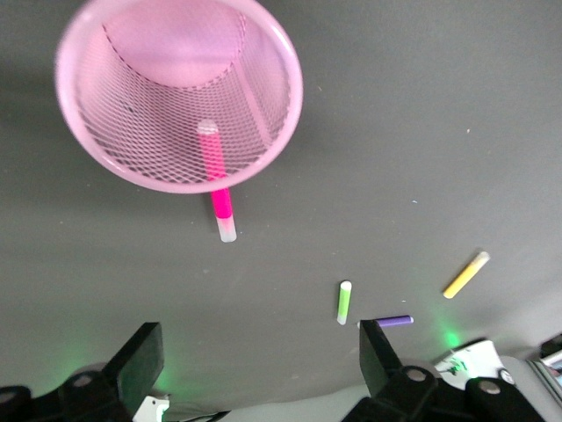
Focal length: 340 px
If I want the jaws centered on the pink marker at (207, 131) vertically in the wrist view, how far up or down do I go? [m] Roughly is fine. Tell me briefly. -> Go 0.11 metres up.
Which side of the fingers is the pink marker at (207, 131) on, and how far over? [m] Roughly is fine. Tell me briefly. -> My estimate is 0.03 metres to the left.
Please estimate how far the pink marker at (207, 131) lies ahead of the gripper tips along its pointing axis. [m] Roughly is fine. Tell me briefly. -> The pink marker at (207, 131) is 0.03 metres ahead.
